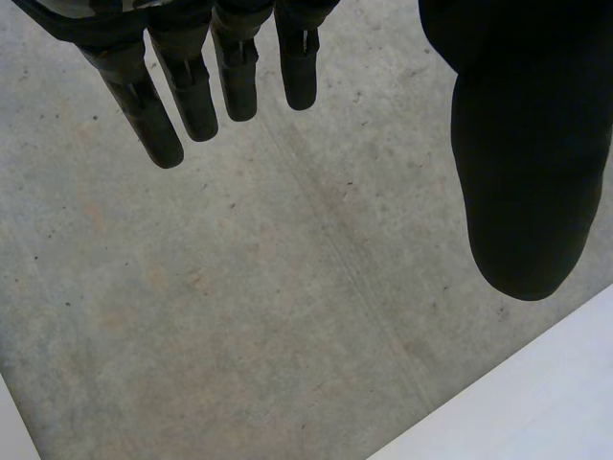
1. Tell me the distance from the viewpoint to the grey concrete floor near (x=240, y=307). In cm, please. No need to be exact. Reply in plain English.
The grey concrete floor near (x=240, y=307) sits 64 cm from the camera.
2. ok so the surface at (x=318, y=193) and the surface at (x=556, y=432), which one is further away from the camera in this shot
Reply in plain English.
When the surface at (x=318, y=193) and the surface at (x=556, y=432) are compared by camera distance, the farther is the surface at (x=318, y=193).
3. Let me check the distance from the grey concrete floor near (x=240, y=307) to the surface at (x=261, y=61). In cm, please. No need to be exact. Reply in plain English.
The distance separating the grey concrete floor near (x=240, y=307) and the surface at (x=261, y=61) is roughly 46 cm.
